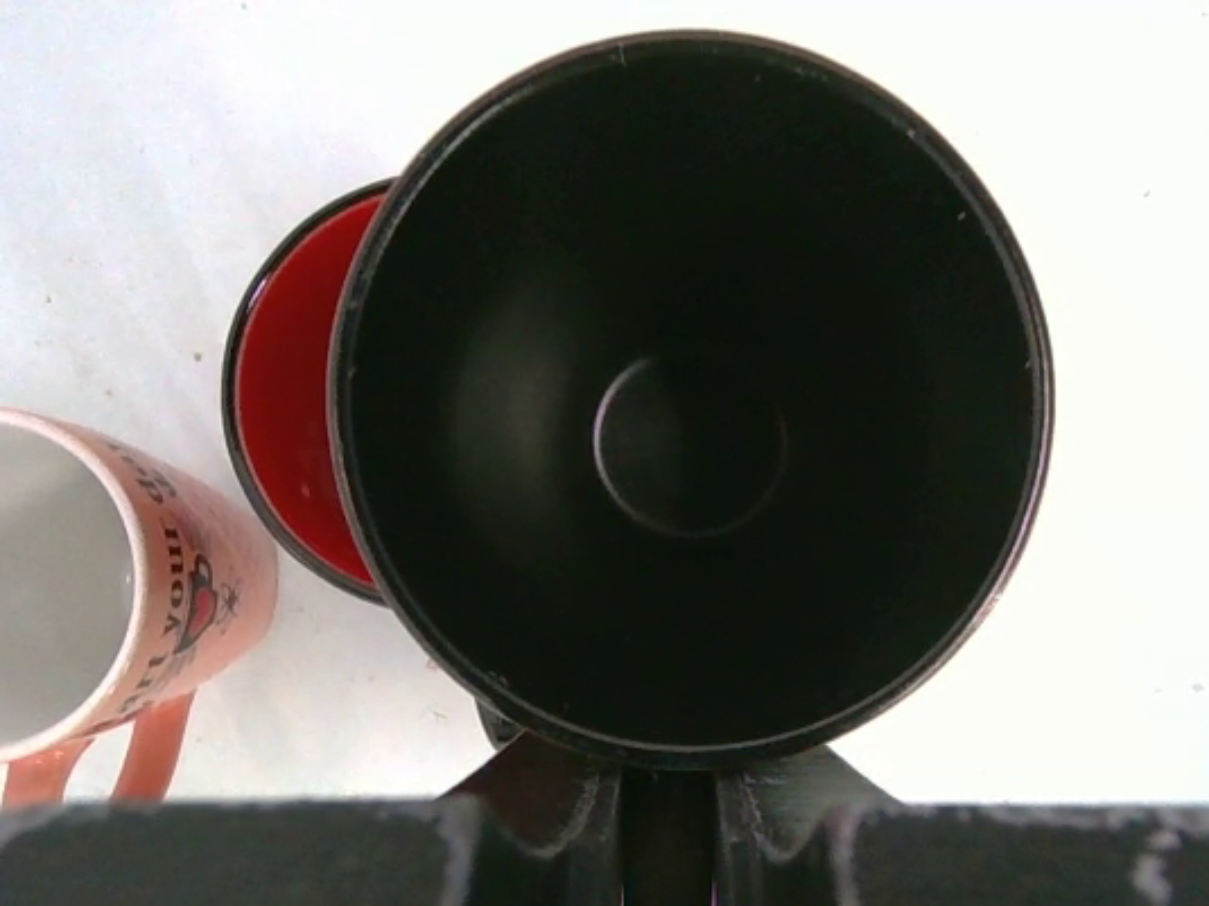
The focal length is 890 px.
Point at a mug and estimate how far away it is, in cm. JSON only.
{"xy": [694, 373], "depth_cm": 14.6}
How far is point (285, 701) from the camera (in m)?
0.253
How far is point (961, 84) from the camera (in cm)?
26.6
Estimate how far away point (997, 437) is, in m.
0.092
